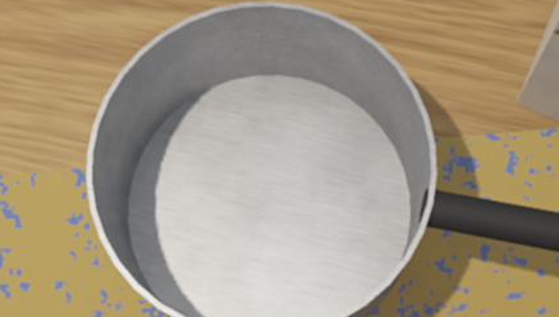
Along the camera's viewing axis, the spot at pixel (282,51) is 0.73 meters out.
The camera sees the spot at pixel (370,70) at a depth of 0.69 meters.
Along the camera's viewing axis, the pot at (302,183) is 0.75 meters out.
